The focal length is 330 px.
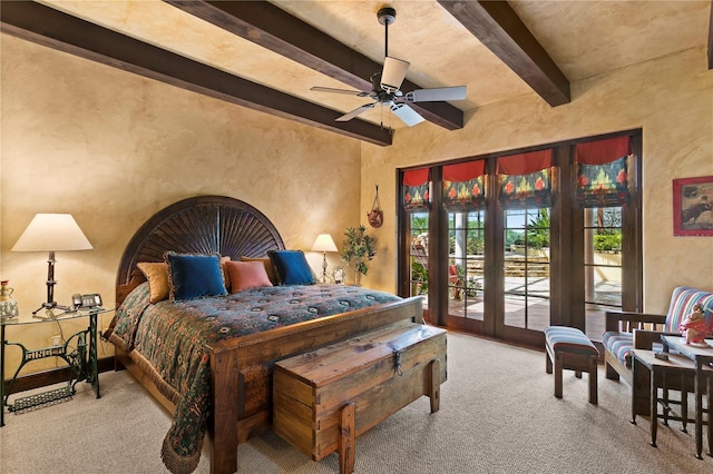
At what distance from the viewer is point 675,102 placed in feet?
10.4

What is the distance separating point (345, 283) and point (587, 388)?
366cm

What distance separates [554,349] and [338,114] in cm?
377

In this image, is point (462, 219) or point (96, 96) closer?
point (96, 96)

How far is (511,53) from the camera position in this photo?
2.74 metres

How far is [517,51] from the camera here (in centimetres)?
270

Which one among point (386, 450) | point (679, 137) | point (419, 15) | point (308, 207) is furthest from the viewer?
point (308, 207)

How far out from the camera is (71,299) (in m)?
3.11

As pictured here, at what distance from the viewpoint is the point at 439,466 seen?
6.41ft

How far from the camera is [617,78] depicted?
351 cm

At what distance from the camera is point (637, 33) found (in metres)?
2.89

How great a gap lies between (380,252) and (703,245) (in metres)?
3.83

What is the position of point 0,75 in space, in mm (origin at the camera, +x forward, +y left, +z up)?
(2799, 2987, 1360)

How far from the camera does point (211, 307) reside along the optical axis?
106 inches

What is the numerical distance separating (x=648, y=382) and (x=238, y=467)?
2.89 metres

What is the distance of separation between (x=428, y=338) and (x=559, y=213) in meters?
2.59

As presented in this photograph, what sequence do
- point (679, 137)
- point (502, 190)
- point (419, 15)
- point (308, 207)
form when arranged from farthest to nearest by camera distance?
point (308, 207)
point (502, 190)
point (679, 137)
point (419, 15)

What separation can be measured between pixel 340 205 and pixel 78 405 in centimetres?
405

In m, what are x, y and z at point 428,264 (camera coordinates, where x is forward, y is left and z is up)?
(5.24, -1.13, -0.43)

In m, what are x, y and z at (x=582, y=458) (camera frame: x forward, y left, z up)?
(2.03, -1.37, -1.35)

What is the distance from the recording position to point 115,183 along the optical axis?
3406mm

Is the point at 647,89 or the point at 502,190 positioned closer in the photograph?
the point at 647,89
